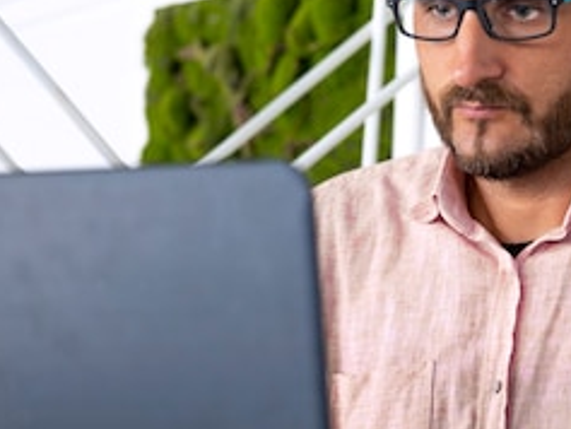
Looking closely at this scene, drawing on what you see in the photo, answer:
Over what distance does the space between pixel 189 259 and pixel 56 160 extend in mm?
2540

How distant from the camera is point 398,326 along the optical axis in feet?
5.58

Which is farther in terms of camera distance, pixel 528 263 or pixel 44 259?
pixel 528 263

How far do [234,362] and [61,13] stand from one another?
2553 mm

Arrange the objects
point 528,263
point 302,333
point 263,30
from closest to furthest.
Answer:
point 302,333, point 528,263, point 263,30

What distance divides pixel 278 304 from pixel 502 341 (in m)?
0.86

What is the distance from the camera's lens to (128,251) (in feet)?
2.70

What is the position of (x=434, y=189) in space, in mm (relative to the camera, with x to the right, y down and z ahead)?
(134, -23, 1747)

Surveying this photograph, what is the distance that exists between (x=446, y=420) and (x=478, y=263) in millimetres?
153

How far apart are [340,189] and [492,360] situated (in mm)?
282

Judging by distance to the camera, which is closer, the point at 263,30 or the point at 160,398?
the point at 160,398

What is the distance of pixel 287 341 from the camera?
79 cm

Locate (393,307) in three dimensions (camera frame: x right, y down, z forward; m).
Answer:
(0.09, 0.08, 1.71)

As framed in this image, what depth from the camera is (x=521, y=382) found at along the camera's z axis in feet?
5.26

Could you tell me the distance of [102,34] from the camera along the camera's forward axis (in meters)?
3.18

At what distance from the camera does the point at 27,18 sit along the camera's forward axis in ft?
11.2

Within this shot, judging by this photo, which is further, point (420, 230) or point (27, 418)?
point (420, 230)

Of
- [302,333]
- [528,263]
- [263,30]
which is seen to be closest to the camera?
[302,333]

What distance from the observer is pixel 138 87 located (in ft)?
10.1

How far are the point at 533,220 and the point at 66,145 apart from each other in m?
1.66

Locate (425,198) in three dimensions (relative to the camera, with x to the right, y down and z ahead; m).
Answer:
(0.13, -0.01, 1.77)

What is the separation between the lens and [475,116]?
1.69m

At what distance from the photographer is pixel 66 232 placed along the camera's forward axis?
2.75 ft
